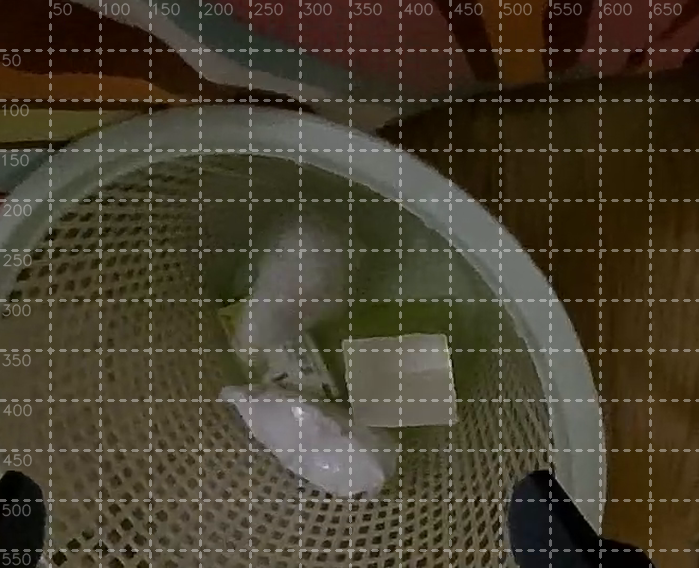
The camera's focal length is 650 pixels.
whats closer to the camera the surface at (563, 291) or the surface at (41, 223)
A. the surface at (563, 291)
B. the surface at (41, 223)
B

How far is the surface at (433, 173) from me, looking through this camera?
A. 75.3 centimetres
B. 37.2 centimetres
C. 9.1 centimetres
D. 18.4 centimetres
D

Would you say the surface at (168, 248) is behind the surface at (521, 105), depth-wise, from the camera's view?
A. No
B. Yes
A

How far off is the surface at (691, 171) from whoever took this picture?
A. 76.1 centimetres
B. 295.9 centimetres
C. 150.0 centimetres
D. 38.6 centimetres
D

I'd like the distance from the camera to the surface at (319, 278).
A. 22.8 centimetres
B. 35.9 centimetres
B

